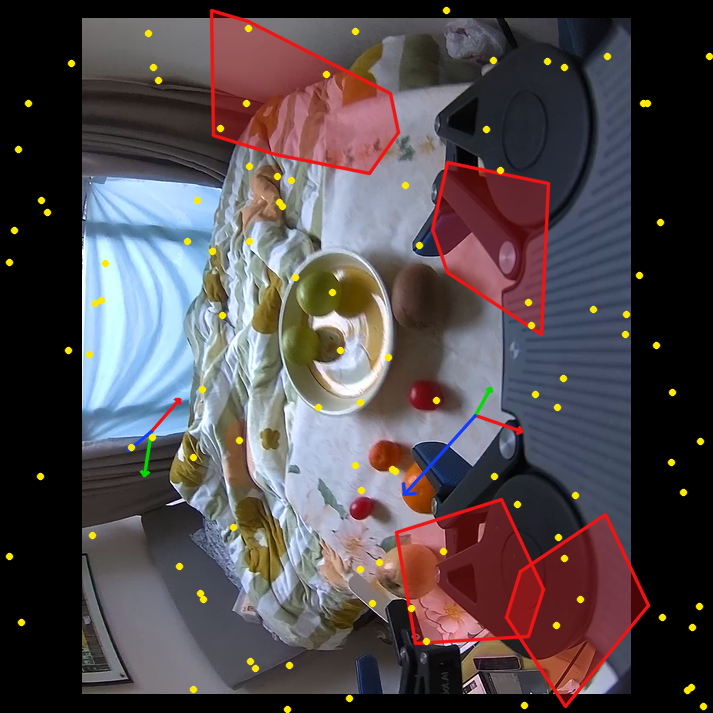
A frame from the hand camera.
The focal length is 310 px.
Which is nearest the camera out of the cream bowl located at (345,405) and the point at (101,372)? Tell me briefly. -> Going with the cream bowl located at (345,405).
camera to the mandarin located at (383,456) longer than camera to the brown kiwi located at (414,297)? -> Yep.
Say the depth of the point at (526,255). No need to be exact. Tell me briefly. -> It's about 2 in away.
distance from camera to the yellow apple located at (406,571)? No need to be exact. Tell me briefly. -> The camera is 10 in from the yellow apple located at (406,571).
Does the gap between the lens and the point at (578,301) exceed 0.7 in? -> Yep.
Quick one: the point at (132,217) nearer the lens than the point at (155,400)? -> Yep.
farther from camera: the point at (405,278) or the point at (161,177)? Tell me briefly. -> The point at (161,177) is further away.
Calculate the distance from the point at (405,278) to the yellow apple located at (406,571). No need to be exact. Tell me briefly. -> I'd say 11 in.
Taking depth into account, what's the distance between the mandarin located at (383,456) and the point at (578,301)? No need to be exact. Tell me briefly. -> Roughly 12 in in a straight line.
